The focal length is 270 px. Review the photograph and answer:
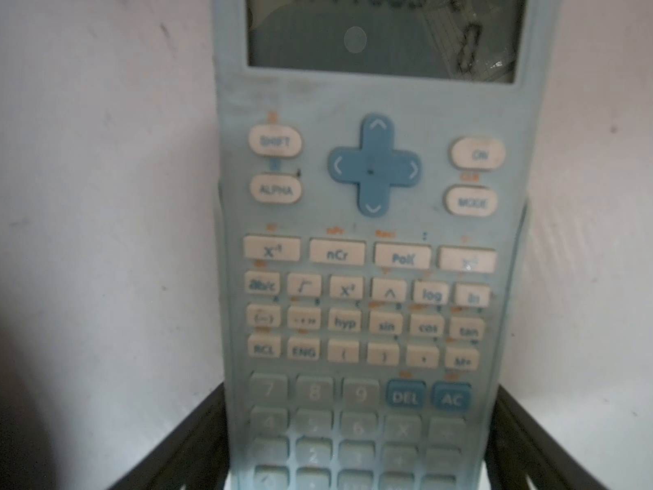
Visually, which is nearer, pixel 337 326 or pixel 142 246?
pixel 337 326

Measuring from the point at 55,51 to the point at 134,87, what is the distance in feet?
0.07

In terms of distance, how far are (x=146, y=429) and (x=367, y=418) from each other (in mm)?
87

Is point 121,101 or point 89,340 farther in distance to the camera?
point 89,340

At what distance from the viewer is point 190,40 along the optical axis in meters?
0.07

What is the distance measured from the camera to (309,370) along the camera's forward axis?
71 mm

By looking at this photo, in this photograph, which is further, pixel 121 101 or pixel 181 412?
pixel 181 412

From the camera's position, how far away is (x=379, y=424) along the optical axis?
0.07 m

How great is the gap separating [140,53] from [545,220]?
12.0cm

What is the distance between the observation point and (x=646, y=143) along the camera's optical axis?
2.55 inches

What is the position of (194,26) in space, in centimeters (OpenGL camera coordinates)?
(-3.3, 5.3, -7.4)

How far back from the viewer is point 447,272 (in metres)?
0.06

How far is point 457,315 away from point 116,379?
11.5 cm

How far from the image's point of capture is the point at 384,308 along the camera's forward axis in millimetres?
65

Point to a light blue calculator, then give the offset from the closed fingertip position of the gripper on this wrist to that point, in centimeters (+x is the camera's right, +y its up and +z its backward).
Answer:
(372, 255), offset (0.1, 4.6, 3.3)

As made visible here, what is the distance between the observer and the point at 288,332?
70mm

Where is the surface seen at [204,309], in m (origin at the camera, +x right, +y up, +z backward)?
(-0.039, -0.020, -0.095)

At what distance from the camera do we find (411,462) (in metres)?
0.07
